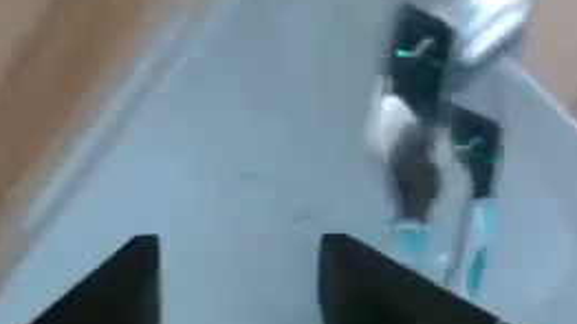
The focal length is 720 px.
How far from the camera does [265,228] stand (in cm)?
22.7

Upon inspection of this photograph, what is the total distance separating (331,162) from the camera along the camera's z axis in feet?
0.744

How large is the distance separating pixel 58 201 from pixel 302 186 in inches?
2.96

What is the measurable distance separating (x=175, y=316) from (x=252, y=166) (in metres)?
0.054

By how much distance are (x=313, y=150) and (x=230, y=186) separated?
28 millimetres

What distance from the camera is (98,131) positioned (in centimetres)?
20.0

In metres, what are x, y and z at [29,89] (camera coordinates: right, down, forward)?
(-0.073, -0.021, 0.193)

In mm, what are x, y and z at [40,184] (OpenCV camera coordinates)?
(-73, 7, 203)

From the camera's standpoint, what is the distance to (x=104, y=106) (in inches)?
7.91

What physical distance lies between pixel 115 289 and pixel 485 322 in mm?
41

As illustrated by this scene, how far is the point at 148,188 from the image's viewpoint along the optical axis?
0.207 meters

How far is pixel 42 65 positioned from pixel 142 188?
4.6 cm

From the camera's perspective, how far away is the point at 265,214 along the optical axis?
0.225 meters

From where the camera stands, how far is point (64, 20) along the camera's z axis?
0.191 meters

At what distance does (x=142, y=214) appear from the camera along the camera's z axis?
20.9 centimetres

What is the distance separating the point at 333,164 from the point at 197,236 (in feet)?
0.158

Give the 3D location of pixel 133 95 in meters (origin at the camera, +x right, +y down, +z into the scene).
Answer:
(-0.044, -0.019, 0.199)

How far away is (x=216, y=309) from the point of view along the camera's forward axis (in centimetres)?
22.9
